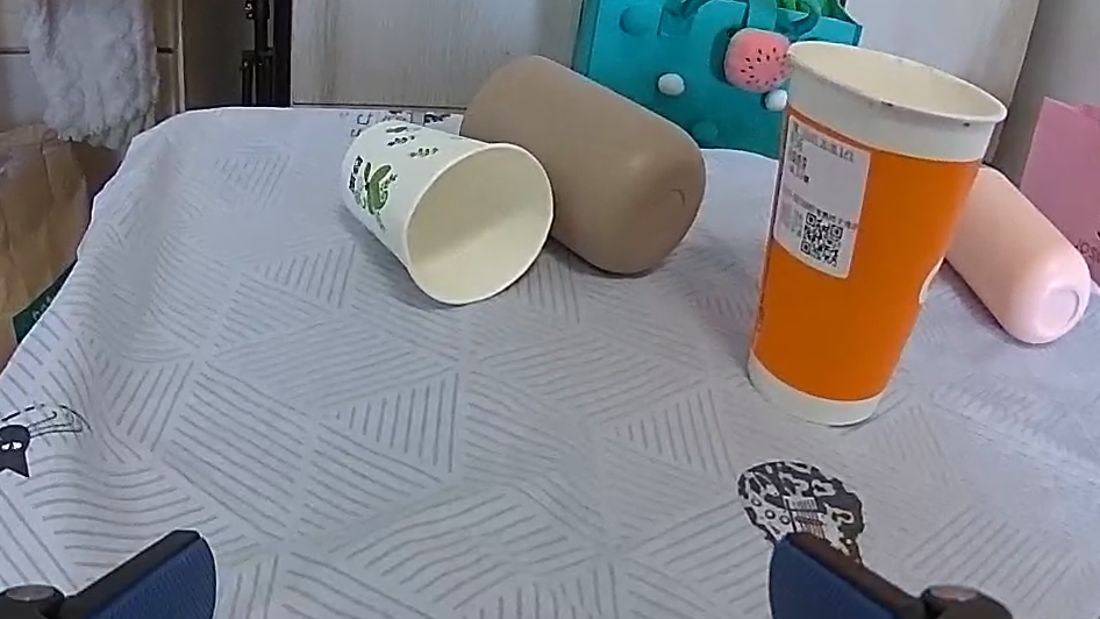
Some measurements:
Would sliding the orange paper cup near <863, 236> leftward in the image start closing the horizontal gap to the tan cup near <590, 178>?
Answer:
yes
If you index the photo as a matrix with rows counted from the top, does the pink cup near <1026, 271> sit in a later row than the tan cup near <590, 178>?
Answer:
yes
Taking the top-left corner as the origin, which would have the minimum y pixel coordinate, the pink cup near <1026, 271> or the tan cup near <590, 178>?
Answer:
the tan cup
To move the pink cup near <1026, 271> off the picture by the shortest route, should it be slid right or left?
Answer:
right
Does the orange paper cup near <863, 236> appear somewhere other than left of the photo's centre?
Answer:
yes
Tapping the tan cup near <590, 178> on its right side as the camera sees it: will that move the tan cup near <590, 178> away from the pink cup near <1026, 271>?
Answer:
yes
